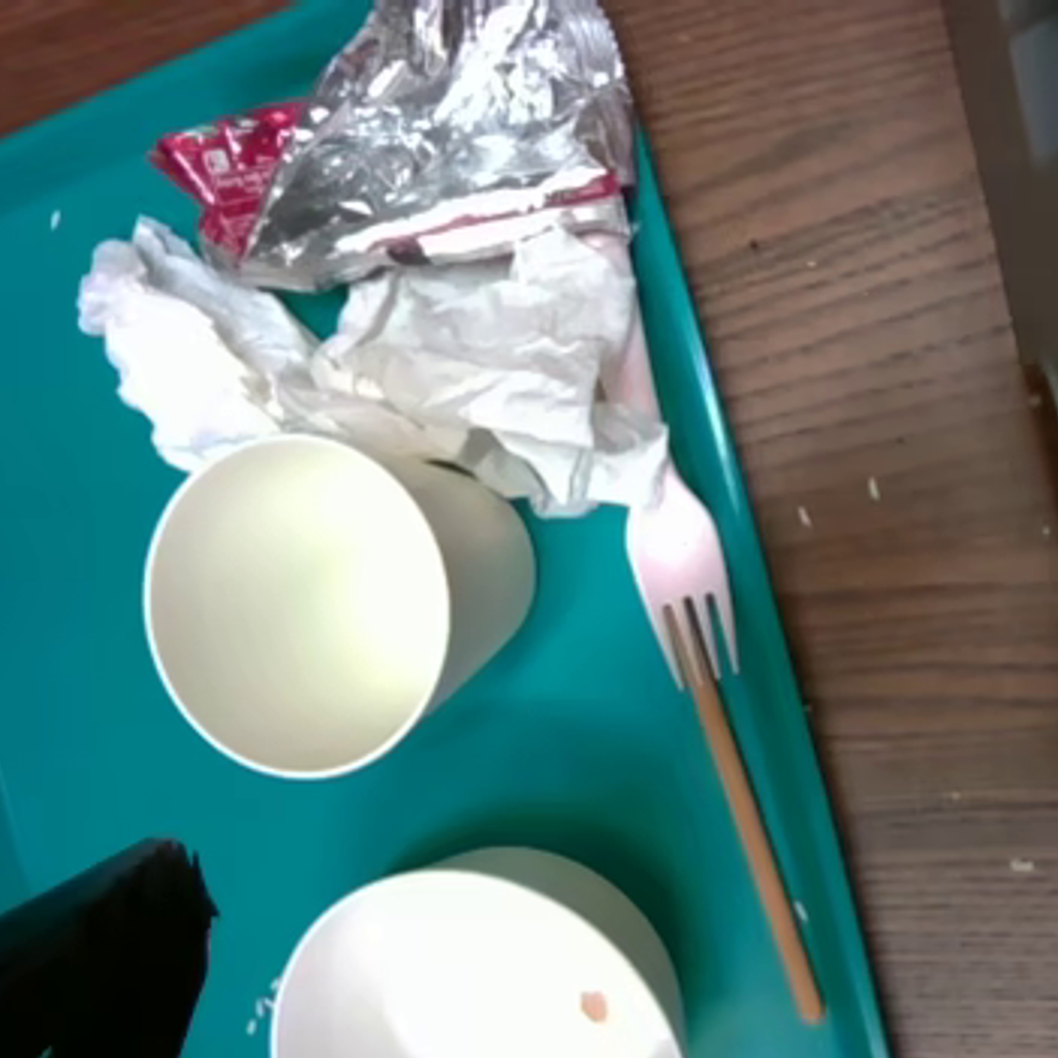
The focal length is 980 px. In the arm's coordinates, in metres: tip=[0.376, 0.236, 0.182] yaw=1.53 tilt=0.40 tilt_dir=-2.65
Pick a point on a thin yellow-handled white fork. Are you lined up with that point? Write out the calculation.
Thin yellow-handled white fork: at (715, 724)
Where the gripper would land: (801, 607)
Offset right in the picture ≈ -0.023 m
Offset up in the picture ≈ -0.033 m
Picture right, in the arm's axes = (cos(yaw), sin(yaw)) = (cos(1.53), sin(1.53)) = (0.041, 0.999)
Picture up, in the arm's axes = (-sin(yaw), cos(yaw)) = (-0.999, 0.041)
Move = offset right * picture right + offset up * picture up = -0.023 * (0.041, 0.999) + (-0.033) * (-0.999, 0.041) = (0.032, -0.024) m
Goal = tip + move = (0.376, 0.236) + (0.032, -0.024) = (0.408, 0.212) m
Distance to move = sqrt(0.032^2 + (-0.024)^2) = 0.040 m
Lined up (within 0.02 m)? 0.040 >= 0.02, so no
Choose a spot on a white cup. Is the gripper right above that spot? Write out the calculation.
White cup: at (324, 616)
Where the gripper would land: (801, 607)
Offset right in the picture ≈ -0.127 m
Offset up in the picture ≈ -0.002 m
Picture right, in the arm's axes = (cos(yaw), sin(yaw)) = (cos(1.53), sin(1.53)) = (0.041, 0.999)
Picture up, in the arm's axes = (-sin(yaw), cos(yaw)) = (-0.999, 0.041)
Move = offset right * picture right + offset up * picture up = -0.127 * (0.041, 0.999) + (-0.002) * (-0.999, 0.041) = (-0.003, -0.127) m
Goal = tip + move = (0.376, 0.236) + (-0.003, -0.127) = (0.373, 0.109) m
Distance to move = sqrt((-0.003)^2 + (-0.127)^2) = 0.127 m
Lined up (within 0.02 m)? 0.127 >= 0.02, so no
